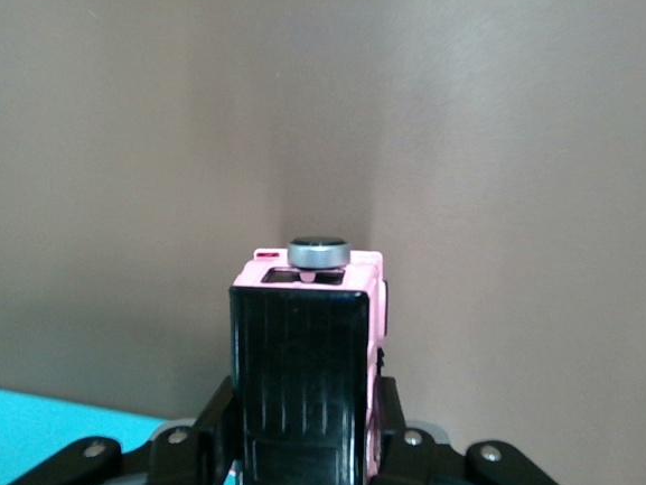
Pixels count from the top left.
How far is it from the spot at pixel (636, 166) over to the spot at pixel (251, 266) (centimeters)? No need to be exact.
I get 22 cm.
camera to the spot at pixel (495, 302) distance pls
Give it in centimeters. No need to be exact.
Roughly 25 cm from the viewpoint.
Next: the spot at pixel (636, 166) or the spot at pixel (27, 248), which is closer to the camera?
The spot at pixel (636, 166) is nearer the lens.
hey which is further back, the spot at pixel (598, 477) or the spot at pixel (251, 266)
The spot at pixel (598, 477) is more distant.
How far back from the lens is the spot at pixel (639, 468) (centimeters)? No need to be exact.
That's 25 cm.
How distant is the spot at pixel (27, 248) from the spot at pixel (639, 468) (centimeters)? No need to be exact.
41 cm
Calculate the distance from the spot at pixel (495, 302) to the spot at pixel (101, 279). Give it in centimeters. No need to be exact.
roughly 25 cm
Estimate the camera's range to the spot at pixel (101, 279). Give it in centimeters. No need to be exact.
Close to 29 cm.
